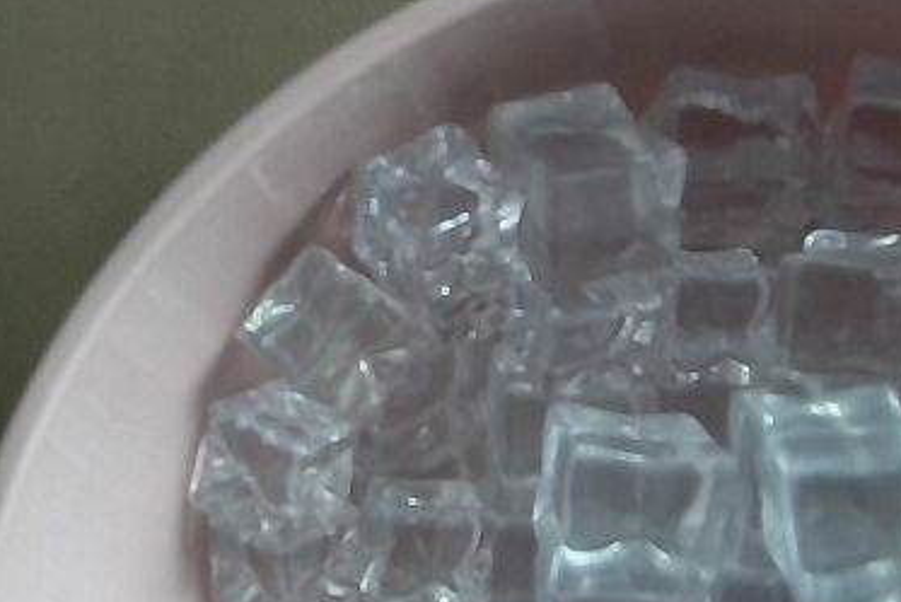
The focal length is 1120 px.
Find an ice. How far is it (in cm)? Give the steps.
Pixel: (745, 131)
Edges: (724, 247), (735, 78)
Size in the image = sqrt((735 - 724)^2 + (247 - 78)^2) = 169 px
True size: about 2.5 cm
Depth = focal length * true size / size in the image = 1120 * 2.5 / 169 = 16.6 cm
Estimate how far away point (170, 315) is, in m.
0.137
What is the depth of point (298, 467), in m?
0.171
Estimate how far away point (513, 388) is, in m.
0.168
